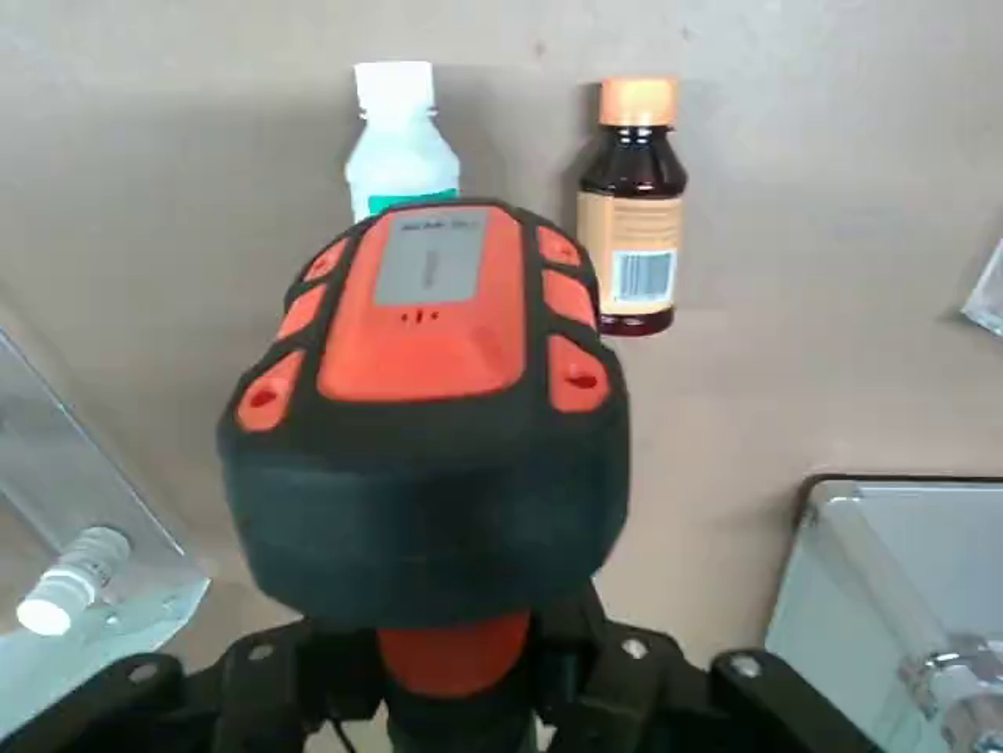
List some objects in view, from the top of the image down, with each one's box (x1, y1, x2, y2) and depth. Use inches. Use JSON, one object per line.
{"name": "white bottle", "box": [345, 61, 459, 221], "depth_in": 8.9}
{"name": "brown bottle", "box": [578, 78, 686, 336], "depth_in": 9.0}
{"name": "clear plastic container", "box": [0, 329, 208, 739], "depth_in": 13.5}
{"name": "clear plastic container", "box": [766, 478, 1003, 753], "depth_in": 10.5}
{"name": "white bottle", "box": [17, 526, 132, 637], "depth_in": 13.5}

